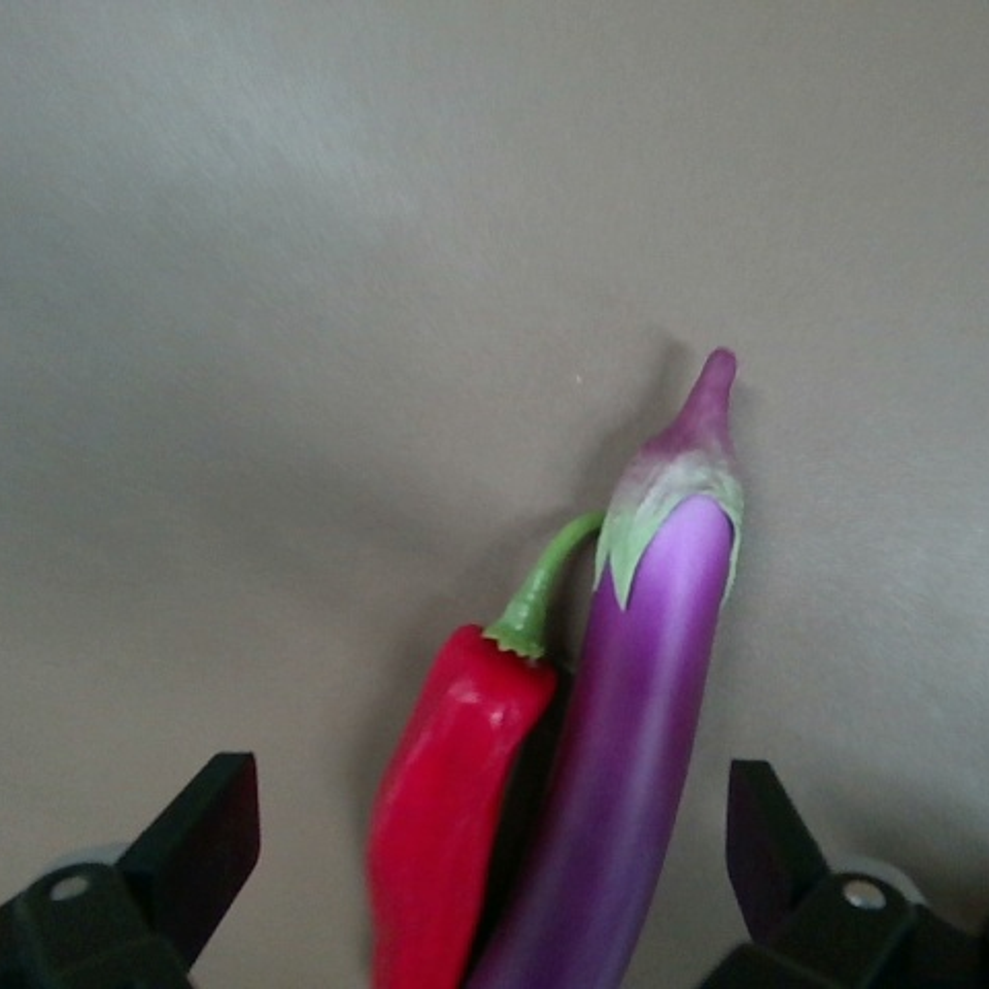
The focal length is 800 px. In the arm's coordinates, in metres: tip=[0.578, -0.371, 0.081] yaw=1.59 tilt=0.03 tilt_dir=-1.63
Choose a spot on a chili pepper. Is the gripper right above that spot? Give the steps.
Chili pepper: pixel (446, 796)
Where the gripper would land: (510, 729)
Error right in the image ≈ -0.017 m
Error up in the image ≈ -0.019 m
Image right, in the arm's axes = (cos(yaw), sin(yaw)) = (cos(1.59), sin(1.59)) = (-0.019, 1.000)
Image up, in the arm's axes = (-sin(yaw), cos(yaw)) = (-1.000, -0.019)
Move = error right × image right + error up × image up = -0.017 × (-0.019, 1.000) + (-0.019) × (-1.000, -0.019) = (0.019, -0.017) m
Target = tip + move = (0.578, -0.371) + (0.019, -0.017) = (0.597, -0.388) m
Length of the move = √(0.019² + (-0.017)²) = 0.025 m
Lined up (within 0.02 m)? 0.025 ≥ 0.02, so no
